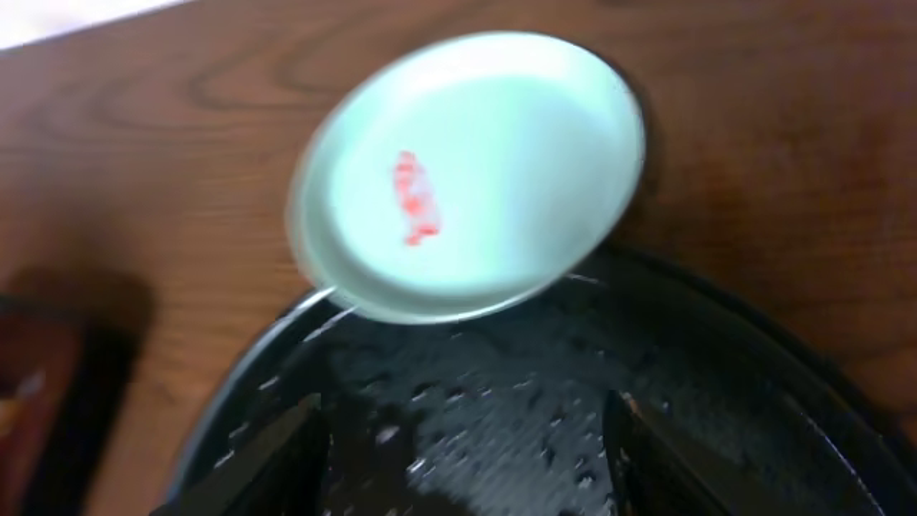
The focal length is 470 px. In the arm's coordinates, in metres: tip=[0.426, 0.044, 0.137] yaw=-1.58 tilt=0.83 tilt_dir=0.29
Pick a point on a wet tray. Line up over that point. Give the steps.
Wet tray: at (545, 416)
Spot straight below the gripper: (543, 429)
Error right in the picture ≈ 0.001 m
Error up in the picture ≈ 0.006 m
Picture right, in the arm's axes = (cos(yaw), sin(yaw)) = (cos(-1.58), sin(-1.58)) = (-0.009, -1.000)
Picture up, in the arm's axes = (-sin(yaw), cos(yaw)) = (1.000, -0.009)
Move = error right · picture right + error up · picture up = 0.001 · (-0.009, -1.000) + 0.006 · (1.000, -0.009) = (0.006, -0.001) m
Target = tip + move = (0.426, 0.044) + (0.006, -0.001) = (0.432, 0.043) m
Distance to move = √(0.006² + (-0.001)²) = 0.006 m
Lined up before moving (within 0.02 m)? 0.006 < 0.02, so yes
